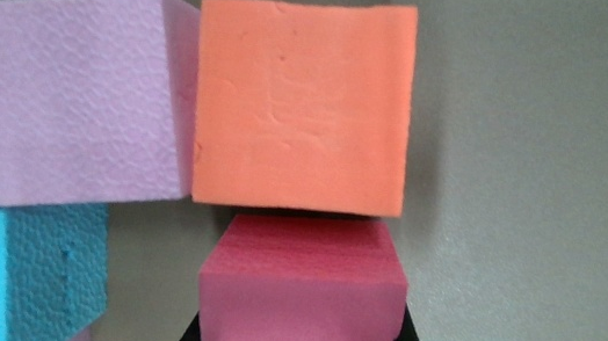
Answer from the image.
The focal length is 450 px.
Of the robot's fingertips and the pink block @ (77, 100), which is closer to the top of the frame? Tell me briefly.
The pink block @ (77, 100) is closer to the top edge than the robot's fingertips.
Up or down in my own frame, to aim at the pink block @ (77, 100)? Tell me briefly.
Needs to go up.
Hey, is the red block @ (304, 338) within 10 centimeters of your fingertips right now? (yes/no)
yes
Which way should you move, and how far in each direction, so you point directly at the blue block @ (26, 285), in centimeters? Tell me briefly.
Correction is 9.2 centimeters to the left and 1.7 centimeters up.
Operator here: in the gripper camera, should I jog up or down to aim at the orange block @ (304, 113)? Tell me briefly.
Move up in the image.
